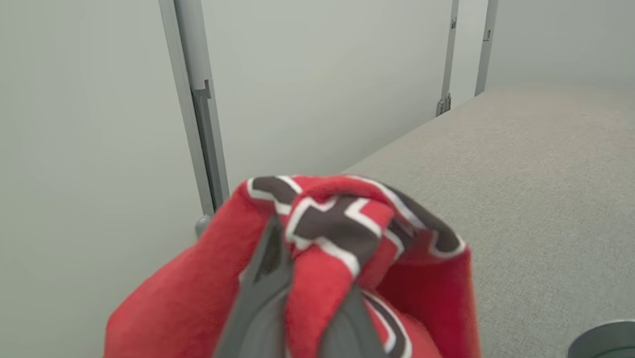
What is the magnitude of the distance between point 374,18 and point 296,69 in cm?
31.7

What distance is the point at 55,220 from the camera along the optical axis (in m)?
0.56

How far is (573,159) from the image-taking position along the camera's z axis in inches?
25.08

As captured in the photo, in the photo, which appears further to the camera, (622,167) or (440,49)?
(440,49)

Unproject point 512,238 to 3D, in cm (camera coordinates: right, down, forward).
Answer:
(23.3, 7.1, 47.4)

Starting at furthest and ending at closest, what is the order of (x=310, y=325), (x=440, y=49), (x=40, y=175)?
(x=440, y=49) → (x=40, y=175) → (x=310, y=325)

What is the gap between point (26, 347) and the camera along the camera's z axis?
56.9 cm

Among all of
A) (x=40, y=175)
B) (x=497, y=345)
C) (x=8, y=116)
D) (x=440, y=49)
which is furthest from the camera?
(x=440, y=49)

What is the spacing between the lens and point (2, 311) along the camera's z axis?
53.3 centimetres

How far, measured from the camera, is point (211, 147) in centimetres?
76.2

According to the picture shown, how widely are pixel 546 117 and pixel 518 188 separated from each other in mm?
340

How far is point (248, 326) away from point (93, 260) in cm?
67.1

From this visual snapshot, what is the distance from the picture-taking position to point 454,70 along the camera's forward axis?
59.06 inches

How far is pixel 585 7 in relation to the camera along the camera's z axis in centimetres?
112.0

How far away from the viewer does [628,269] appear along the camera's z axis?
420 millimetres

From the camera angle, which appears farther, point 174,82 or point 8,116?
point 174,82

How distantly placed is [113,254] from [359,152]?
74.9cm

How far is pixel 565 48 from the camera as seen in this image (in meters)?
1.20

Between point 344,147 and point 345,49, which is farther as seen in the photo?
point 344,147

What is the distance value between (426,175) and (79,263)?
0.57m

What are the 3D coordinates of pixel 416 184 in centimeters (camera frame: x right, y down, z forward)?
(15.1, 0.8, 60.4)

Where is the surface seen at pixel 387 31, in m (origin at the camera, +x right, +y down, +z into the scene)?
(0.193, -0.410, 1.111)

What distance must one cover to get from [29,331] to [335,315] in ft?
2.29
